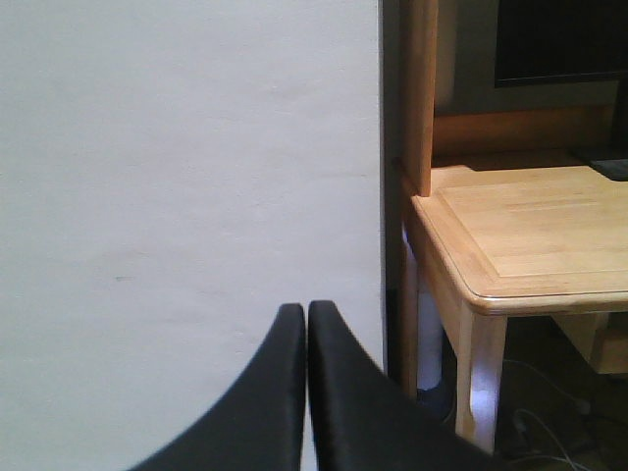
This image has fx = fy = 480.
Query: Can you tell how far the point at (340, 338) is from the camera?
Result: 9.4 cm
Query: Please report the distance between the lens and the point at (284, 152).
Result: 72.2 cm
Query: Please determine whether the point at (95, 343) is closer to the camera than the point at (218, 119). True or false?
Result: false
